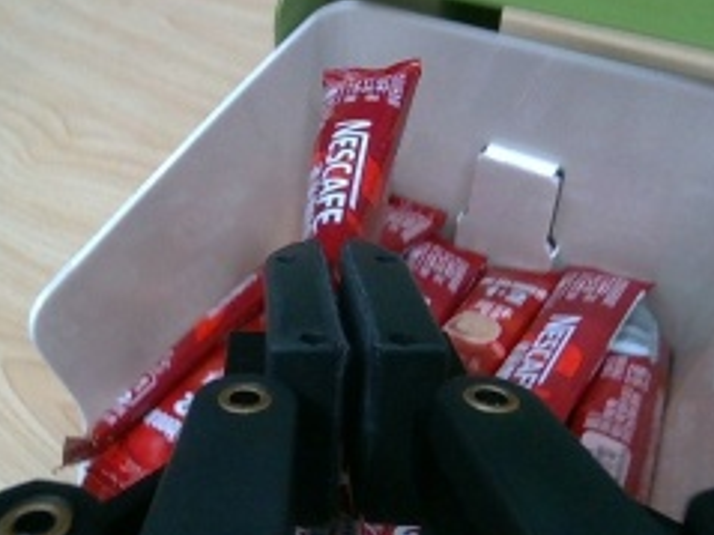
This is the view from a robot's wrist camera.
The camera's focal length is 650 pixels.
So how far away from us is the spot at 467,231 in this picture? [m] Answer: 0.235 m
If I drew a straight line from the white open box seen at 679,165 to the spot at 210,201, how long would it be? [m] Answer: 0.124 m
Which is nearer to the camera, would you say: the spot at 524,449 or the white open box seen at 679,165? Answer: the spot at 524,449
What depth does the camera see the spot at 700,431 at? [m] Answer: 0.128 m
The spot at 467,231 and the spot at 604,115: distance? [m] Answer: 0.067 m
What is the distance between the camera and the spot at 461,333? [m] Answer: 0.192 m
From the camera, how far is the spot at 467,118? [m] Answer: 0.202 m
